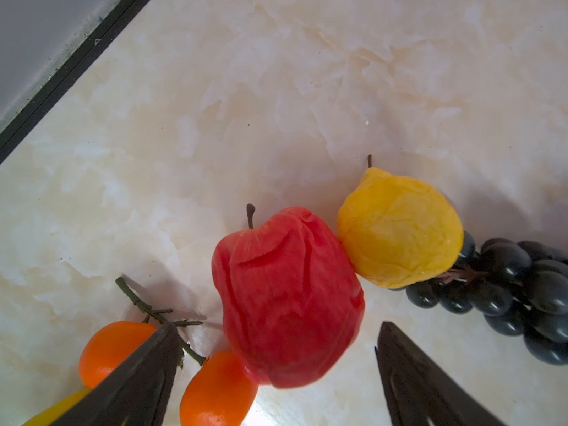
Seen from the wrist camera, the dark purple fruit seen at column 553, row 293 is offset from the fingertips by 12.5 centimetres to the right.
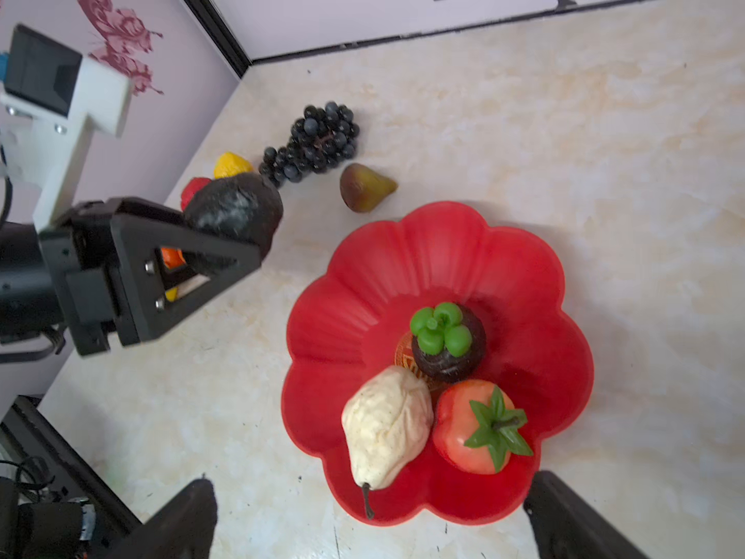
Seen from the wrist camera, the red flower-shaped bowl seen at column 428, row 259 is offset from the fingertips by 5.3 centimetres to the right.
